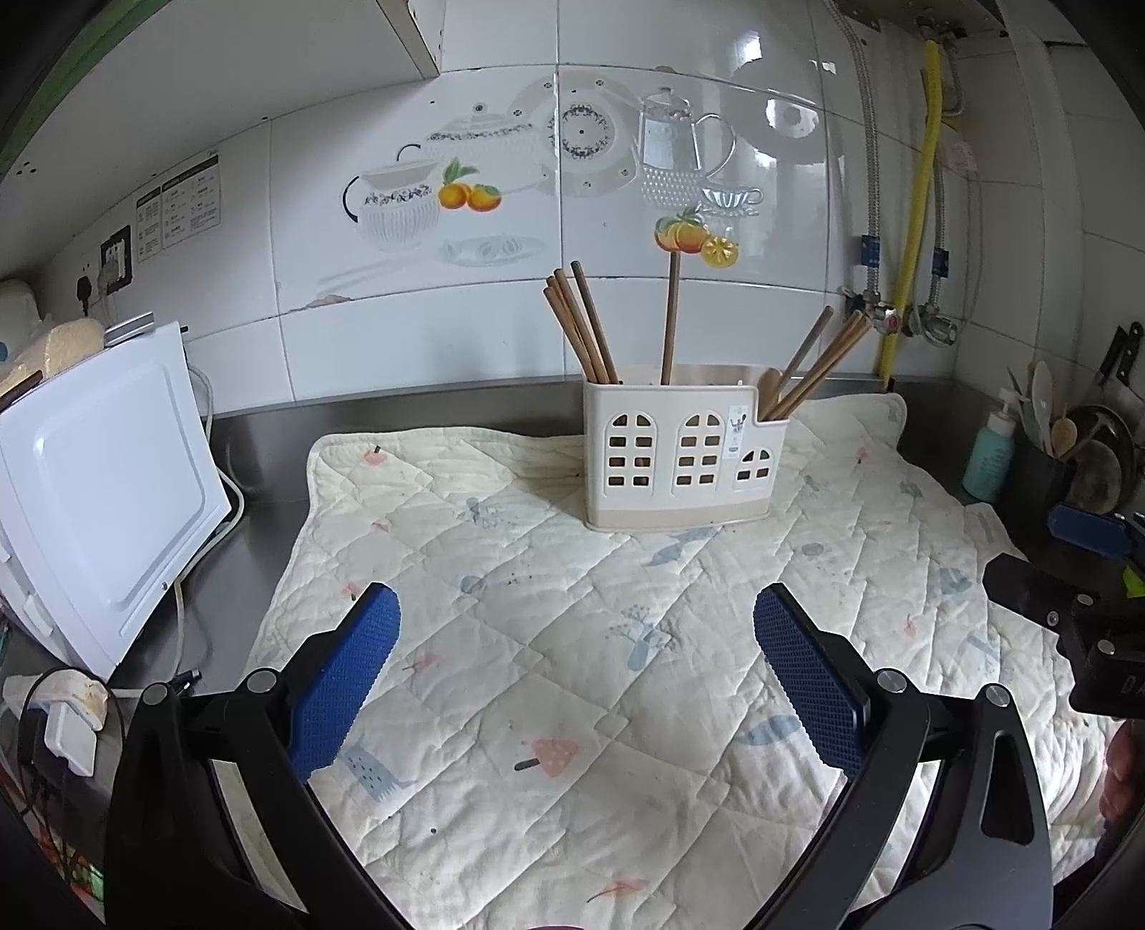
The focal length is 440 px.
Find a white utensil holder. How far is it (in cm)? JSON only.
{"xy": [678, 456], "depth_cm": 37.8}
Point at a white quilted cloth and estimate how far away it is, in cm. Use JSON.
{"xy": [578, 740], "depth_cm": 22.0}
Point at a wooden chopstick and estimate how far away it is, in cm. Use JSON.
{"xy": [578, 272], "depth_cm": 30.9}
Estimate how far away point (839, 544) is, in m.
0.371
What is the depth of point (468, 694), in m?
0.248
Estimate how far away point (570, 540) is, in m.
0.398
